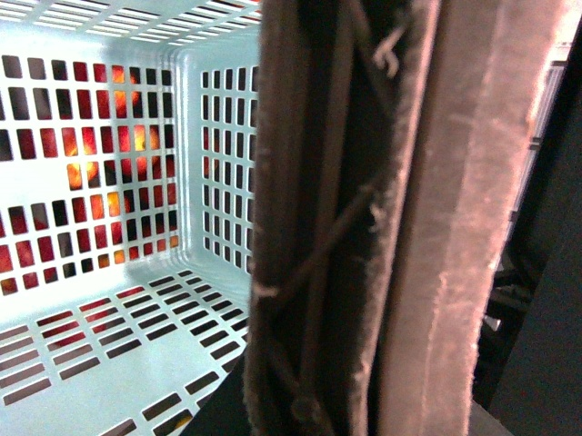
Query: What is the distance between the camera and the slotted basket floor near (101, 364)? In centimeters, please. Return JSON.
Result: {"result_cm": 25.2}
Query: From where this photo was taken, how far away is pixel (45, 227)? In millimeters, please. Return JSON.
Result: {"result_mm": 281}
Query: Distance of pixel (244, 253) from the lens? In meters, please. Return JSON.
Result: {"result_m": 0.340}
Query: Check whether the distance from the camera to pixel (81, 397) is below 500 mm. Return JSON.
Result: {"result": true}
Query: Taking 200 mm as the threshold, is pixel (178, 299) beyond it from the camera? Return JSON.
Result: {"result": true}
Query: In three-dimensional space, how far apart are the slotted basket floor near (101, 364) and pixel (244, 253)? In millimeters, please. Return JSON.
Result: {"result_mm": 144}
